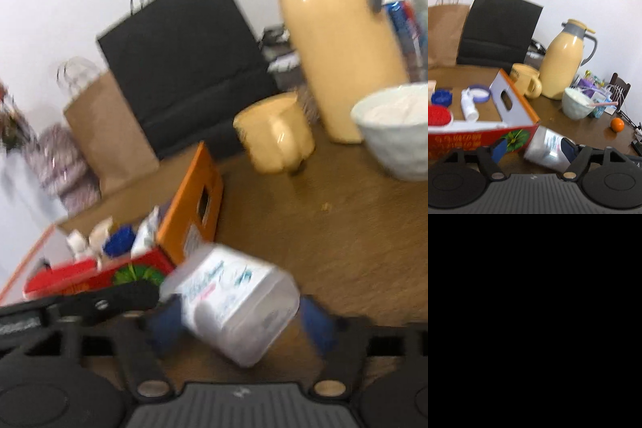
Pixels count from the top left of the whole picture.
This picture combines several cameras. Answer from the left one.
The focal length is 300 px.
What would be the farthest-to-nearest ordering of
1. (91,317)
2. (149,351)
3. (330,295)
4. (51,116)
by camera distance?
(51,116) > (330,295) > (91,317) > (149,351)

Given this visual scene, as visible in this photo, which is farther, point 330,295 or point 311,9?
point 311,9

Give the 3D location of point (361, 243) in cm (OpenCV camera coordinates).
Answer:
(11.5, 2.2, 21.4)

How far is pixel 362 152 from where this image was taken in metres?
0.32

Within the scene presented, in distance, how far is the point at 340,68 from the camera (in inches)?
11.91

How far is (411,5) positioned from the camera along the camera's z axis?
365 mm

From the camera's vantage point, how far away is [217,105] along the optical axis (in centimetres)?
48.5

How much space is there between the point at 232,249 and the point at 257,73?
0.30 meters

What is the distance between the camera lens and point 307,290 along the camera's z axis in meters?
0.21

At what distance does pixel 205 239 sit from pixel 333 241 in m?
0.12

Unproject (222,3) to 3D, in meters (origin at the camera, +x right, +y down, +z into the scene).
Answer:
(0.004, -0.331, 0.387)

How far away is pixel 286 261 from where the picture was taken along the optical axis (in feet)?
0.79

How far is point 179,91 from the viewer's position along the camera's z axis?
486 millimetres

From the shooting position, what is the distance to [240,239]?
11.99 inches

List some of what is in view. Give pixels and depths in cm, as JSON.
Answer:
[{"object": "white printed label", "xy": [225, 285], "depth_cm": 15.0}, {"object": "brown wooden bench", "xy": [424, 245], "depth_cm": 17.7}]

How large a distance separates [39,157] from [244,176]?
0.49m

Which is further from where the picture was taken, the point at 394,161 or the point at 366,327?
the point at 394,161
